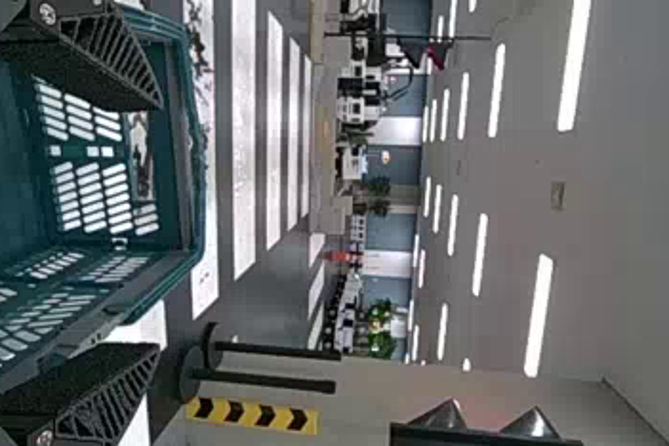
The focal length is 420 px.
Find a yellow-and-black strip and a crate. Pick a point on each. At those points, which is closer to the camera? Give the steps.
Yellow-and-black strip: pixel (225, 412), depth ~ 241.3 cm
Crate: pixel (65, 298), depth ~ 29.8 cm
Depths: 29.8 < 241.3
Closer: crate
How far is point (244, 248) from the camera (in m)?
3.437
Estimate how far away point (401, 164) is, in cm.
1323.3
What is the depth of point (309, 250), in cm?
676.0
